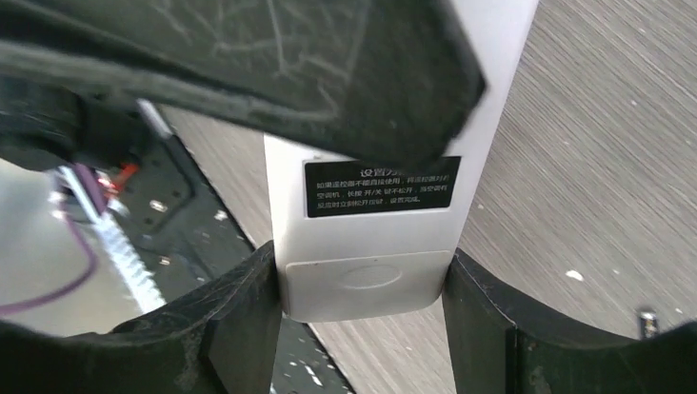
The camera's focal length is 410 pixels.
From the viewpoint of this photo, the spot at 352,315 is 0.14 m away.
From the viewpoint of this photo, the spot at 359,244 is 0.11 m away.
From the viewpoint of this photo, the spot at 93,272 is 0.43 m away.
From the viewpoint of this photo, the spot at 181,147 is 0.41 m away.
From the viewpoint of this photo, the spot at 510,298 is 0.09 m away.
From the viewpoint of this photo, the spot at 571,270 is 0.29 m away.
